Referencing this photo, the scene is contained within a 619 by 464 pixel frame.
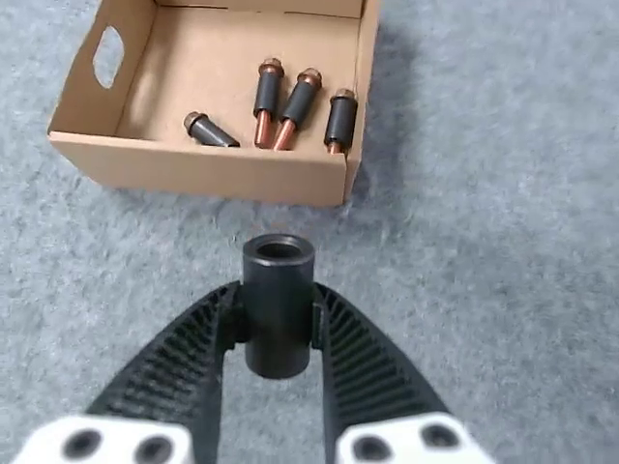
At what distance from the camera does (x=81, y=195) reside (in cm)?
33.5

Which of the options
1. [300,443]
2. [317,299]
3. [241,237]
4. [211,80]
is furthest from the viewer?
[211,80]

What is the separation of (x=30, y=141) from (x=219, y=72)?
0.529 ft

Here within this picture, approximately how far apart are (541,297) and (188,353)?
0.248 metres

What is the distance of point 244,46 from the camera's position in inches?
14.44

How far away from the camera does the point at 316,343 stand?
0.425ft

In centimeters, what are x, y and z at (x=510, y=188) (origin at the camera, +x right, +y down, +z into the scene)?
(14.1, -2.6, 30.1)

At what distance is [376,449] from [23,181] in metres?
0.362

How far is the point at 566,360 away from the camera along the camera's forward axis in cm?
26.3

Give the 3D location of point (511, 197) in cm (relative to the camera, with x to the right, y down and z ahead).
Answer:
(14.1, -1.9, 29.9)

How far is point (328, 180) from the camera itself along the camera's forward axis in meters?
0.273

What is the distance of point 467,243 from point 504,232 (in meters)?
0.025

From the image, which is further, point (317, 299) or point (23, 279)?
point (23, 279)

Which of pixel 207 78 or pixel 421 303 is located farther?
pixel 207 78

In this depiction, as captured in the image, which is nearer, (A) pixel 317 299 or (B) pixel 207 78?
(A) pixel 317 299

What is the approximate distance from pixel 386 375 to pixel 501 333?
0.676ft

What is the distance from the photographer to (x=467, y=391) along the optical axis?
0.262 metres

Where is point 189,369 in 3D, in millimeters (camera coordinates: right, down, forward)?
(-25, 31, 96)

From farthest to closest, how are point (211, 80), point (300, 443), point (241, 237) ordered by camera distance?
point (211, 80) → point (241, 237) → point (300, 443)

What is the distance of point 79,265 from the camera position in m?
0.316

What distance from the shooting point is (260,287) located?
12.3 cm

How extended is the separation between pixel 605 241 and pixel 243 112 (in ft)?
0.877

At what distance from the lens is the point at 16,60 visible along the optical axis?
382 millimetres
